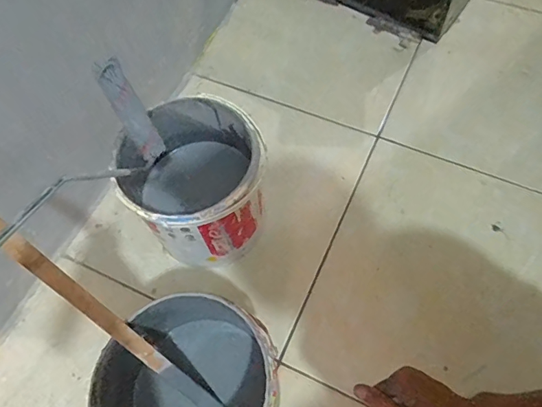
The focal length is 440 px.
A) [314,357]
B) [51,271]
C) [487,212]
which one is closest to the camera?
[51,271]

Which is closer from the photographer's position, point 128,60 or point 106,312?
point 106,312

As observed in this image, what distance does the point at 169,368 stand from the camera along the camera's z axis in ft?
1.448

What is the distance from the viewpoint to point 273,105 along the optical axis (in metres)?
0.765

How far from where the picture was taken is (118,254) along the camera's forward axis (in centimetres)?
67.2

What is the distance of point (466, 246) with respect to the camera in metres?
0.644

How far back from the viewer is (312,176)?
0.711 meters

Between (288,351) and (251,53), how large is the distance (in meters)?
0.528

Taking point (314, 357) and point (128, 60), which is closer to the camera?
point (314, 357)

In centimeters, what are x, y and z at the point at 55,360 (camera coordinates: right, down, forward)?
(-29.9, 21.8, 61.1)

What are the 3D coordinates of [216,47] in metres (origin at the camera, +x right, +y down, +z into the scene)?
(-0.103, -0.298, 0.836)

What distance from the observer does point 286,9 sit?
863mm

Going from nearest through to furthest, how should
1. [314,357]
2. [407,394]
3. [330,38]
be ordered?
[407,394] < [314,357] < [330,38]

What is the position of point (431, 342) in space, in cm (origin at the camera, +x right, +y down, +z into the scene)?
(21.7, 18.8, 59.3)

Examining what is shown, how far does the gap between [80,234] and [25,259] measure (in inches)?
13.29

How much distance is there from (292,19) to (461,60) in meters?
0.322

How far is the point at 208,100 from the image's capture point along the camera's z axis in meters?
0.563

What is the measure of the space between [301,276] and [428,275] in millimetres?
181

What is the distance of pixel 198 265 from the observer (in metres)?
0.646

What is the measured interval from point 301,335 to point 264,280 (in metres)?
0.093

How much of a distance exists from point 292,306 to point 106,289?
273 mm

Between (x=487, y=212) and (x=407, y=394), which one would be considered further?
(x=487, y=212)

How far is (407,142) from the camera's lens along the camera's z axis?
71.6cm
